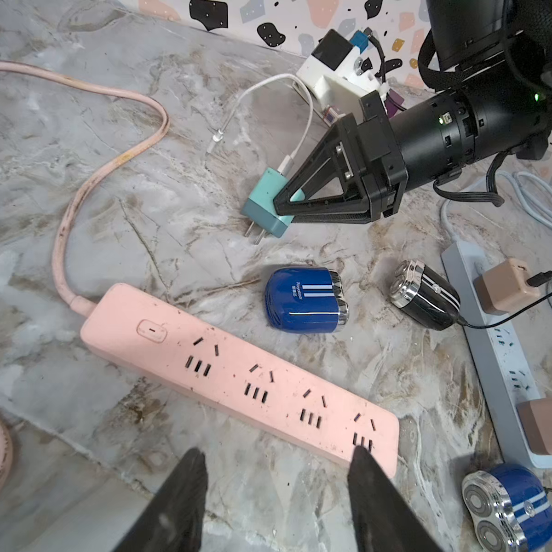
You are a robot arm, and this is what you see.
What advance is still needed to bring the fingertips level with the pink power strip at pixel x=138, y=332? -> 10.0 cm.
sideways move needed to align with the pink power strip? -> Left 8.9 cm.
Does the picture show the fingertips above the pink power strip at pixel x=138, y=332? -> No.
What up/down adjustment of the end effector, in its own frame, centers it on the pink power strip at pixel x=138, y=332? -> Down 2.4 cm.
